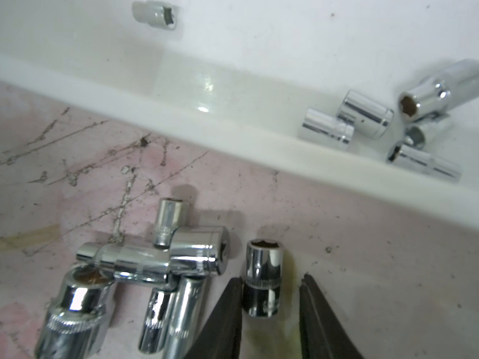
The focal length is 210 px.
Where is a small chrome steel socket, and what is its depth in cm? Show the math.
Position in the image: (263, 264)
Endpoints: (242, 277), (281, 280)
Apparent span = sqrt((281 - 242)**2 + (280 - 277)**2) = 39 px
True span ~ 1.8 cm
Depth = focal length * true span / apparent span = 210 * 1.8 / 39 = 9.7 cm
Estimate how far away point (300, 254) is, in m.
0.10
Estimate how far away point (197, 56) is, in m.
0.11
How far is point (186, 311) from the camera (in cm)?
9.4
